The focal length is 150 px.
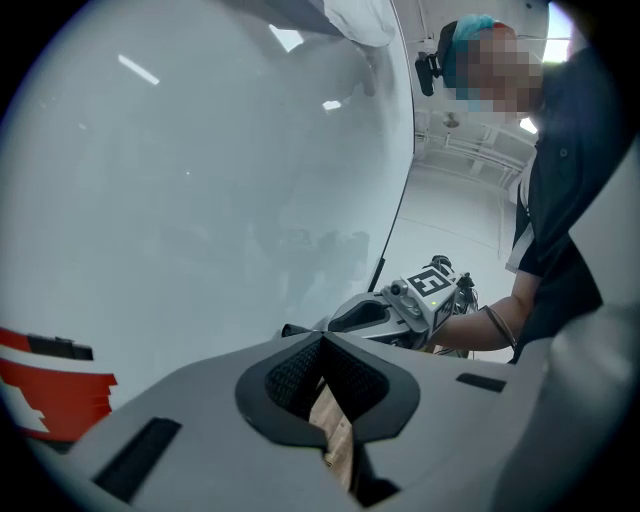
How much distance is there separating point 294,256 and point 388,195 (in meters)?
0.363

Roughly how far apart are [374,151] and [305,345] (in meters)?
0.281

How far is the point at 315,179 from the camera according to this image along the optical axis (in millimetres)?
125

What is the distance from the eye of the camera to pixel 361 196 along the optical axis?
225 millimetres

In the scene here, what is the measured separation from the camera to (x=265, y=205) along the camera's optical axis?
94mm

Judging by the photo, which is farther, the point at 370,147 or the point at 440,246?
the point at 440,246

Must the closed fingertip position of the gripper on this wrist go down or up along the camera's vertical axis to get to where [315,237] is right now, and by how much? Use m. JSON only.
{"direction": "up", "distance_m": 0.074}

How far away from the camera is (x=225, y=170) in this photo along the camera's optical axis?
0.065 m

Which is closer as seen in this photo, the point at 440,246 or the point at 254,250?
the point at 254,250

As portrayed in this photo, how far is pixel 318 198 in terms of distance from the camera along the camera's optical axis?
0.453 feet

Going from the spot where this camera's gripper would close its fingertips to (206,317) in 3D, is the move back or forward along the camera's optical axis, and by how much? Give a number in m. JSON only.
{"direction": "back", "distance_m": 0.030}

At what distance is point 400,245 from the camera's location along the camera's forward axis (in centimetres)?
185.9

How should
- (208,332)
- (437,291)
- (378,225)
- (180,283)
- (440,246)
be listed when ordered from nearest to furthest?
(180,283) → (208,332) → (437,291) → (378,225) → (440,246)

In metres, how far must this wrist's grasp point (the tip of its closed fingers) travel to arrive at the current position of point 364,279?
0.364

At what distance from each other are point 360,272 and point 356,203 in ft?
0.687

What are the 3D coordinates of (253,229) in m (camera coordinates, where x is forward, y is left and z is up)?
(0.093, 0.043, 0.018)

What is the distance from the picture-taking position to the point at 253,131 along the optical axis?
6.7cm

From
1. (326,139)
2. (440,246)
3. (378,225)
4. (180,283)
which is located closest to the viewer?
(180,283)

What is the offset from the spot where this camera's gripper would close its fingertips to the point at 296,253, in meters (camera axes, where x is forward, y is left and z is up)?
(0.030, 0.030, 0.057)

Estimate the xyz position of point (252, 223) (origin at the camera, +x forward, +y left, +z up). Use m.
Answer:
(0.091, 0.043, 0.022)

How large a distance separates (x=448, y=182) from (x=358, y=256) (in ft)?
8.282

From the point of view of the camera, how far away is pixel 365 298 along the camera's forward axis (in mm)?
239

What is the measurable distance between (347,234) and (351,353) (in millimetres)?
178

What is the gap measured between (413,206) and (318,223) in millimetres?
2277

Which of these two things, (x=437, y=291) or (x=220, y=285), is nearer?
(x=220, y=285)

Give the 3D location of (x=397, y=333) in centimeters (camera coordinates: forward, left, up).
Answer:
(16.9, -9.9, -9.8)

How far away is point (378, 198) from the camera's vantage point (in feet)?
1.014
